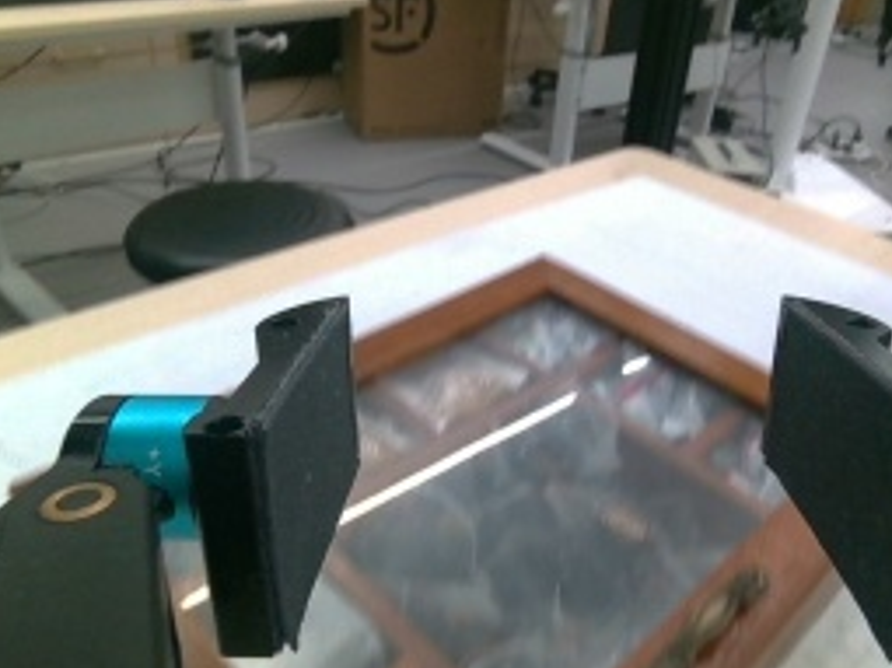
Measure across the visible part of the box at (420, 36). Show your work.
Actual size ~ 56.5 cm
Edges: (348, 36), (505, 36)
Apparent size = 505 - 348 = 157 px
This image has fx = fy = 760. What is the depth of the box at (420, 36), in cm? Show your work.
Depth = focal length * actual size / apparent size = 760 * 56.5 / 157 = 273.5 cm
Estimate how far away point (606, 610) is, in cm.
23.4
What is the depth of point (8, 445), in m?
0.342
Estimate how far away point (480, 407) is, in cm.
31.0
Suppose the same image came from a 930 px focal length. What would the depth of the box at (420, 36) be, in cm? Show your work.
Depth = focal length * actual size / apparent size = 930 * 56.5 / 157 = 334.7 cm
